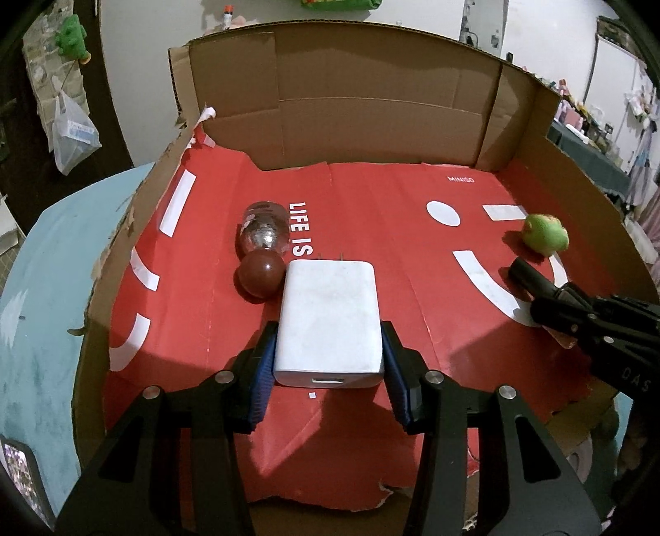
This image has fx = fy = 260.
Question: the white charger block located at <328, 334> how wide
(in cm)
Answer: about 4.3 centimeters

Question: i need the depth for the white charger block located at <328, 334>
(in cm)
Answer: about 10.3 centimeters

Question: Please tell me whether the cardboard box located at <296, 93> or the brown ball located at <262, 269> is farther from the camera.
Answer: the cardboard box

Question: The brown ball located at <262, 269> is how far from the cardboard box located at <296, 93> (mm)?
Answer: about 149 millimeters

